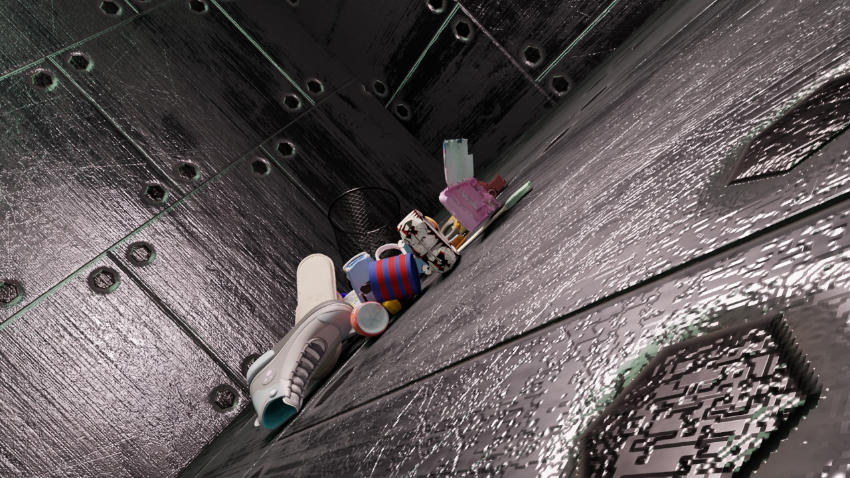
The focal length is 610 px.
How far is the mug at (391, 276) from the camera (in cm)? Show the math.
Edge pixels: (394, 244), (394, 299)
Actual span parallel to the image plane ≈ 9.9 cm
Span in pixels = 299 - 244 = 55 px
Distance = focal length · actual span / span in pixels = 610 · 9.9 / 55 = 109.8 cm
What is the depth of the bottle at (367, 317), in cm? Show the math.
Edge pixels: (350, 319), (389, 319)
Actual span parallel to the image plane ≈ 7.1 cm
Span in pixels = 389 - 350 = 39 px
Distance = focal length · actual span / span in pixels = 610 · 7.1 / 39 = 111.1 cm
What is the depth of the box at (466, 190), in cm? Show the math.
Edge pixels: (443, 144), (484, 222)
Actual span parallel to the image plane ≈ 16.0 cm
Span in pixels = √((484 - 443)² + (222 - 144)²) = 88 px
Distance = focal length · actual span / span in pixels = 610 · 16.0 / 88 = 110.9 cm
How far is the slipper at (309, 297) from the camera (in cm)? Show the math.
Edge pixels: (319, 253), (317, 378)
Actual span parallel to the image plane ≈ 26.2 cm
Span in pixels = √((319 - 317)² + (378 - 253)²) = 125 px
Distance = focal length · actual span / span in pixels = 610 · 26.2 / 125 = 127.9 cm
